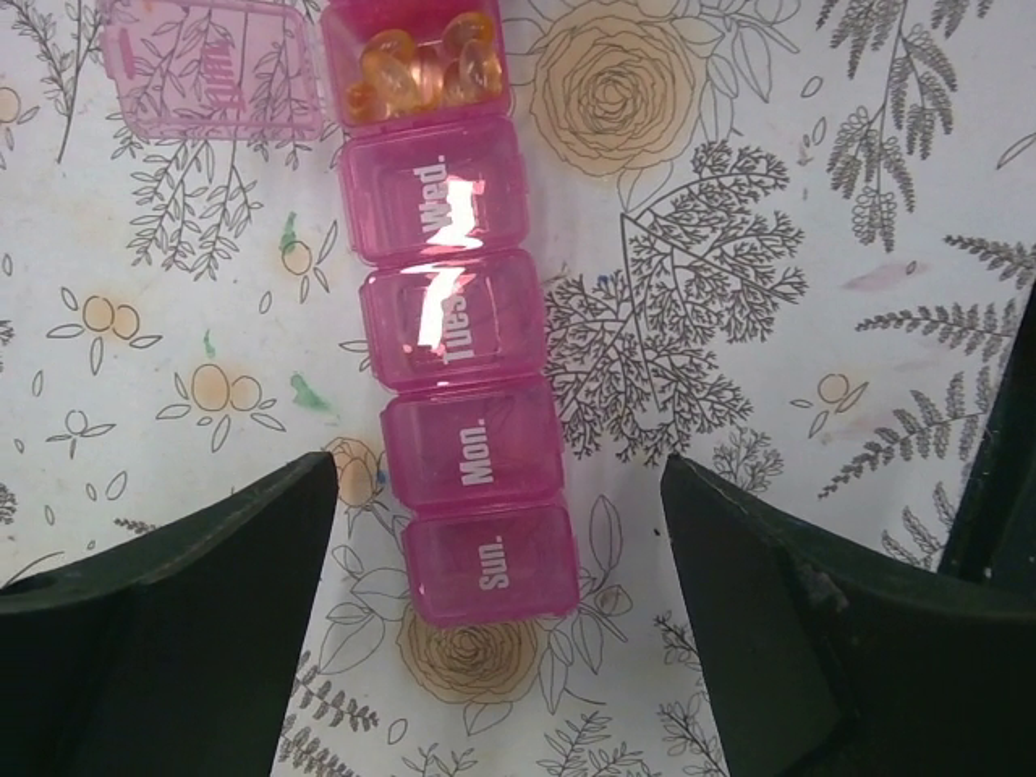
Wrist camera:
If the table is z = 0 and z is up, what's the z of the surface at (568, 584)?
~22 millimeters
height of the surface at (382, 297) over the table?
~23 millimeters
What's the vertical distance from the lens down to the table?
~161 millimeters
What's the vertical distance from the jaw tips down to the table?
~17 millimeters
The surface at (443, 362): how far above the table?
~23 millimeters
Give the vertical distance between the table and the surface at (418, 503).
~23 millimeters
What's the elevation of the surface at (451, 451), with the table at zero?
~23 millimeters
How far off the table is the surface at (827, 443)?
~0 millimeters
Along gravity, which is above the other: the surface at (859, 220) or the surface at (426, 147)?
the surface at (426, 147)
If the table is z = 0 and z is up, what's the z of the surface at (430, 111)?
~19 millimeters
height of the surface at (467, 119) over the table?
~22 millimeters
